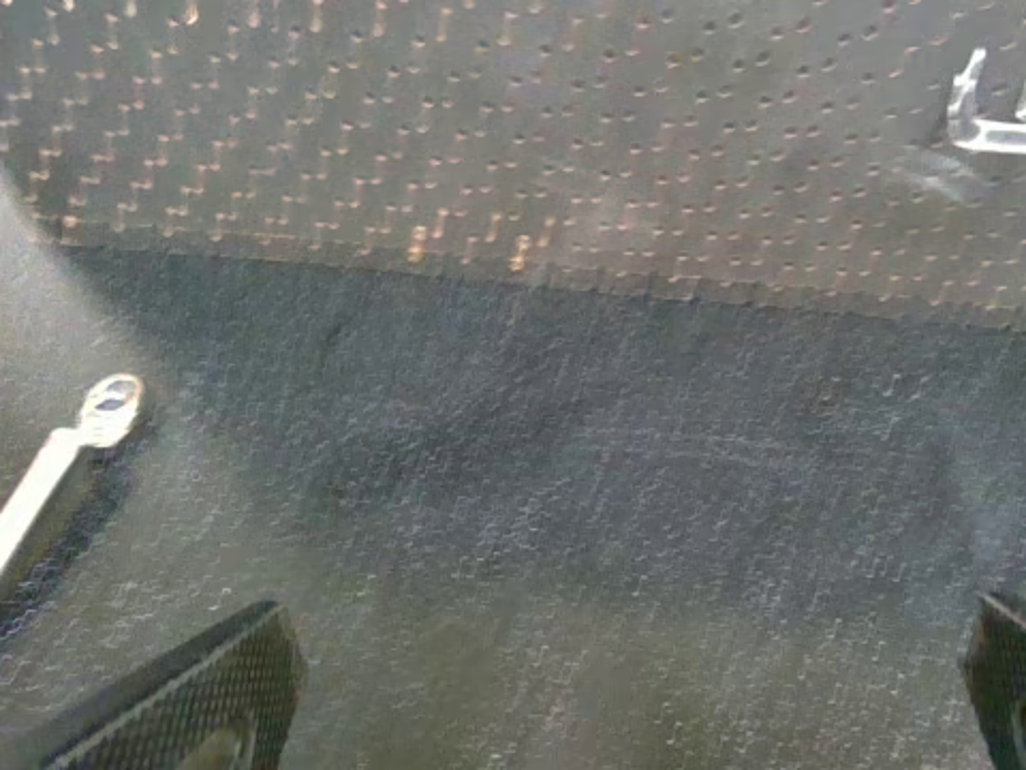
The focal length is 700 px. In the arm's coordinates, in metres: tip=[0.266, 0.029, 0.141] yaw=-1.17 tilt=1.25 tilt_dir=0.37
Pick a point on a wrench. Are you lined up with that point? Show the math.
Wrench: at (35, 514)
Going straight down, the gripper lands: below the picture
Gap right in the picture: about -0.200 m
Gap up in the picture: about 0.081 m
Picture right, in the arm's axes = (cos(yaw), sin(yaw)) = (cos(-1.17), sin(-1.17)) = (0.390, -0.921)
Picture up, in the arm's axes = (-sin(yaw), cos(yaw)) = (0.921, 0.390)
Move = gap right * picture right + gap up * picture up = -0.200 * (0.390, -0.921) + 0.081 * (0.921, 0.390) = (-0.003, 0.216) m
Target = tip + move = (0.266, 0.029) + (-0.003, 0.216) = (0.263, 0.245) m
Distance to move = sqrt((-0.003)^2 + 0.216^2) = 0.216 m
Lined up (within 0.02 m)? 0.216 >= 0.02, so no
